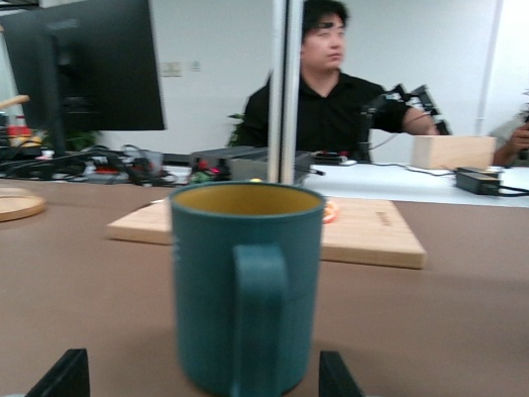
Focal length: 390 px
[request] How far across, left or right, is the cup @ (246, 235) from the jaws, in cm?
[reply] Right: 1.8 cm.
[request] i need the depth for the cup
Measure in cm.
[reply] About 16.5 cm.
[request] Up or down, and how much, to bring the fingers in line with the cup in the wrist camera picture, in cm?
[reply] Up: 5.7 cm.
